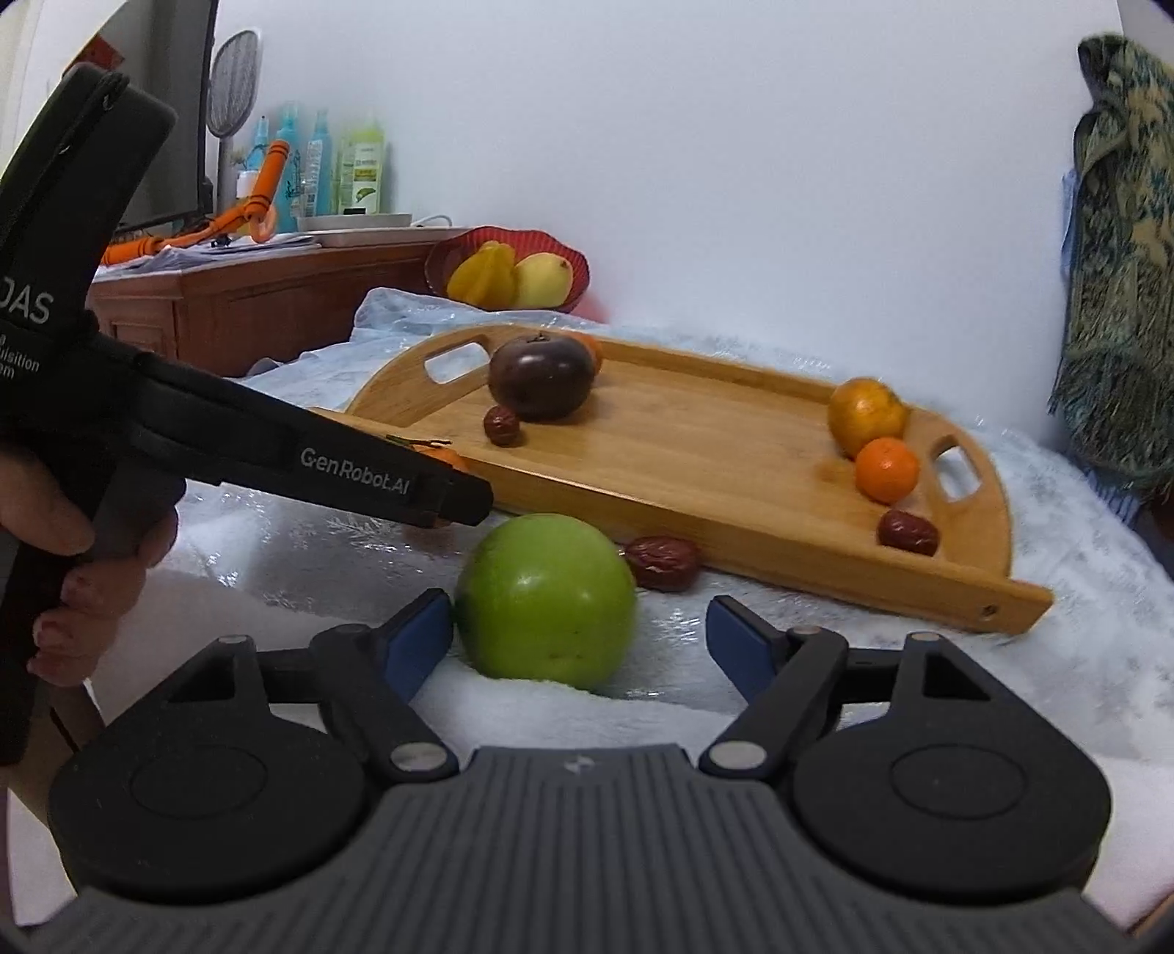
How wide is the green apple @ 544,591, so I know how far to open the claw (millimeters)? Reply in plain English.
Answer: Close to 45 mm.
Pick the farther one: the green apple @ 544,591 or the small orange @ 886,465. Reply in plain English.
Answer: The more distant is the small orange.
